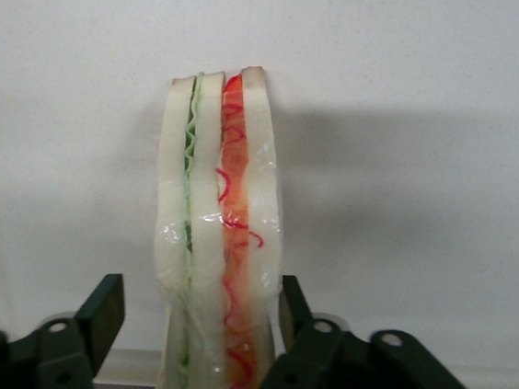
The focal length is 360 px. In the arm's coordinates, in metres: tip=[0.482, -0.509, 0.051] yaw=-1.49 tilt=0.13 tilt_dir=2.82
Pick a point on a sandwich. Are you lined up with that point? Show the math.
Sandwich: at (220, 233)
Going straight down, the gripper lands at: (203, 287)
Gap right in the picture ~ 0.010 m
Gap up in the picture ~ 0.040 m
Picture right, in the arm's axes = (cos(yaw), sin(yaw)) = (cos(-1.49), sin(-1.49)) = (0.081, -0.997)
Picture up, in the arm's axes = (-sin(yaw), cos(yaw)) = (0.997, 0.081)
Move = gap right * picture right + gap up * picture up = 0.010 * (0.081, -0.997) + 0.040 * (0.997, 0.081) = (0.041, -0.007) m
Goal = tip + move = (0.482, -0.509) + (0.041, -0.007) = (0.523, -0.516) m
Distance to move = sqrt(0.041**2 + (-0.007)**2) = 0.042 m
Lined up (within 0.02 m)? 0.042 >= 0.02, so no
